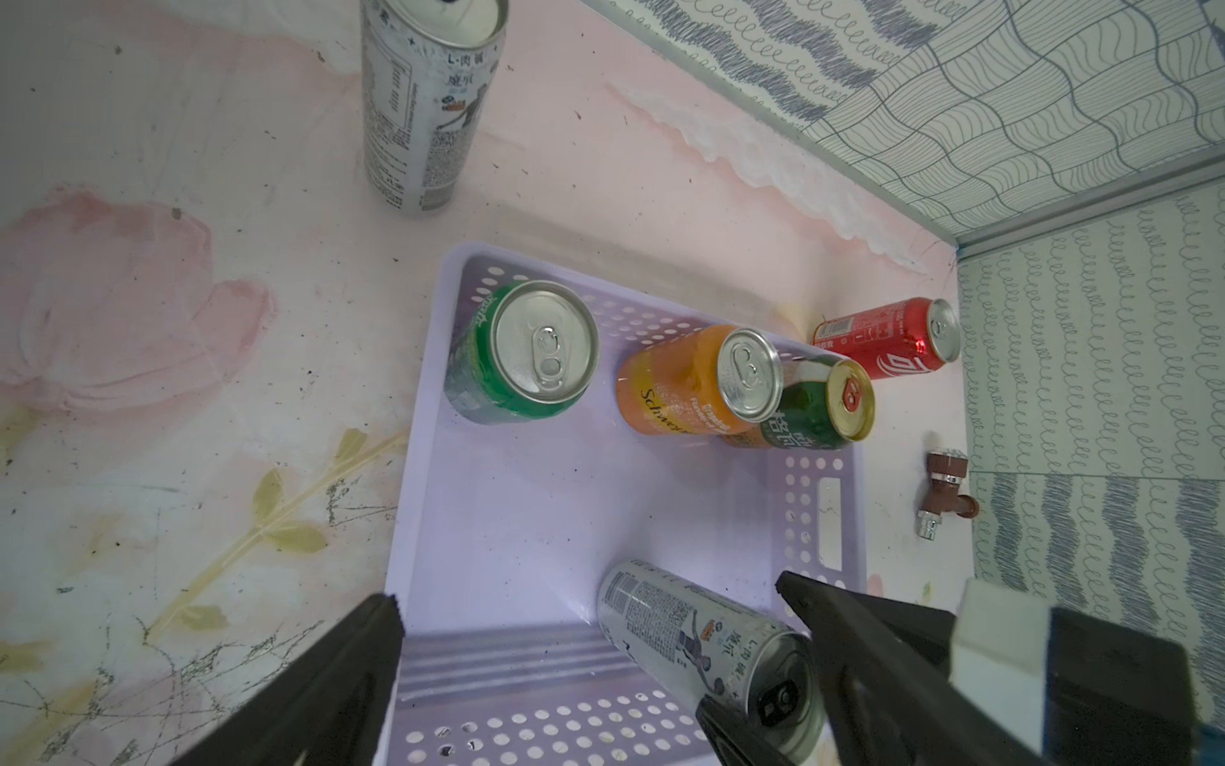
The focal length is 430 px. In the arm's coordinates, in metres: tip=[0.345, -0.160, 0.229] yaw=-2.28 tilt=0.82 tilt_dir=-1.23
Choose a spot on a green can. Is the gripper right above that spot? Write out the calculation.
Green can: at (525, 355)
Where the gripper would land: (452, 525)
Gap right in the picture ~ 0.009 m
Gap up in the picture ~ 0.079 m
Picture right, in the arm's axes = (cos(yaw), sin(yaw)) = (cos(-2.28), sin(-2.28)) = (-0.651, -0.759)
Picture up, in the arm's axes = (-sin(yaw), cos(yaw)) = (0.759, -0.651)
Move = gap right * picture right + gap up * picture up = 0.009 * (-0.651, -0.759) + 0.079 * (0.759, -0.651) = (0.054, -0.058) m
Target = tip + move = (0.345, -0.160) + (0.054, -0.058) = (0.399, -0.218) m
Distance to move = sqrt(0.054**2 + (-0.058)**2) = 0.079 m
Lined up (within 0.02 m)? 0.079 >= 0.02, so no
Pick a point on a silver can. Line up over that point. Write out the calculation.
Silver can: at (704, 645)
Where the gripper would land: (452, 525)
Gap right in the picture ~ 0.108 m
Gap up in the picture ~ -0.050 m
Picture right, in the arm's axes = (cos(yaw), sin(yaw)) = (cos(-2.28), sin(-2.28)) = (-0.651, -0.759)
Picture up, in the arm's axes = (-sin(yaw), cos(yaw)) = (0.759, -0.651)
Move = gap right * picture right + gap up * picture up = 0.108 * (-0.651, -0.759) + (-0.050) * (0.759, -0.651) = (-0.108, -0.049) m
Target = tip + move = (0.345, -0.160) + (-0.108, -0.049) = (0.237, -0.209) m
Distance to move = sqrt((-0.108)**2 + (-0.049)**2) = 0.119 m
Lined up before the move (within 0.02 m)? 0.119 >= 0.02, so no
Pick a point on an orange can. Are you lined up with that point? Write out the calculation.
Orange can: at (699, 384)
Where the gripper would land: (452, 525)
Gap right in the picture ~ 0.118 m
Gap up in the picture ~ 0.078 m
Picture right, in the arm's axes = (cos(yaw), sin(yaw)) = (cos(-2.28), sin(-2.28)) = (-0.651, -0.759)
Picture up, in the arm's axes = (-sin(yaw), cos(yaw)) = (0.759, -0.651)
Move = gap right * picture right + gap up * picture up = 0.118 * (-0.651, -0.759) + 0.078 * (0.759, -0.651) = (-0.018, -0.140) m
Target = tip + move = (0.345, -0.160) + (-0.018, -0.140) = (0.327, -0.300) m
Distance to move = sqrt((-0.018)**2 + (-0.140)**2) = 0.141 m
Lined up (within 0.02 m)? 0.141 >= 0.02, so no
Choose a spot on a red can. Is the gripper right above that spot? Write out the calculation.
Red can: at (903, 339)
Where the gripper would land: (452, 525)
Gap right in the picture ~ 0.357 m
Gap up in the picture ~ 0.137 m
Picture right, in the arm's axes = (cos(yaw), sin(yaw)) = (cos(-2.28), sin(-2.28)) = (-0.651, -0.759)
Picture up, in the arm's axes = (-sin(yaw), cos(yaw)) = (0.759, -0.651)
Move = gap right * picture right + gap up * picture up = 0.357 * (-0.651, -0.759) + 0.137 * (0.759, -0.651) = (-0.128, -0.360) m
Target = tip + move = (0.345, -0.160) + (-0.128, -0.360) = (0.217, -0.520) m
Distance to move = sqrt((-0.128)**2 + (-0.360)**2) = 0.382 m
Lined up (within 0.02 m)? 0.382 >= 0.02, so no
